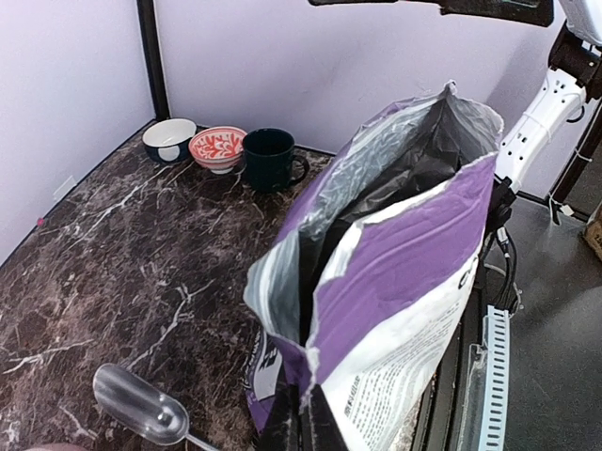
Less than 0.3 m between the lens and the red patterned bowl located at (217, 147)? Answer yes or no.

no

Give an estimate of the distance between the red patterned bowl located at (217, 147) and the surface at (261, 278). Give it in m.

0.575 m

Is the dark mug located at (271, 158) more than 1 m from where the picture was taken? Answer yes or no.

no

Estimate the distance that separates the surface at (440, 334) and the surface at (65, 334). Give it in m.

0.462 m

Roughly how far is the dark mug located at (271, 158) from the surface at (360, 87) in the actual scene (m)?

0.260 m

